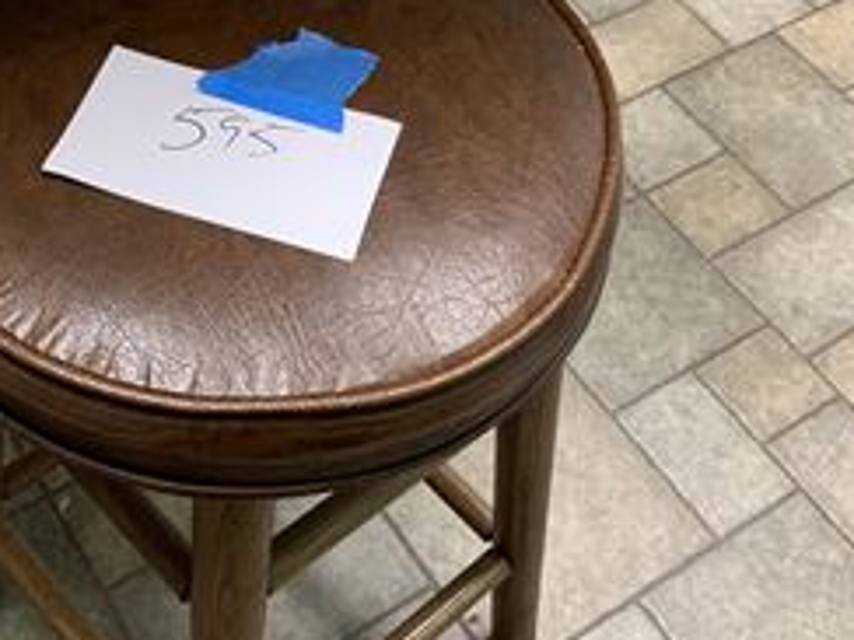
How do the white paper note and the blue painter's tape compare in size? Which is bigger? Use a full sentence. Of the white paper note and the blue painter's tape, the object with the longer maximum extent is the white paper note.
